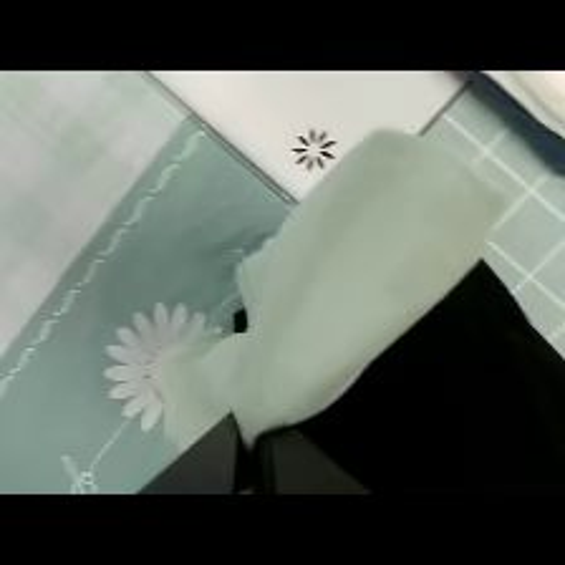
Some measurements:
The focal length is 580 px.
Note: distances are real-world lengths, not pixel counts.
the spot at pixel x=230, y=442 / the spot at pixel x=296, y=129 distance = 40.1 cm
the spot at pixel x=124, y=399 / the spot at pixel x=127, y=425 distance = 2.4 cm
the spot at pixel x=76, y=445 / the spot at pixel x=210, y=225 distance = 24.3 cm
camera depth of the spot at pixel x=127, y=425 = 54.0 cm
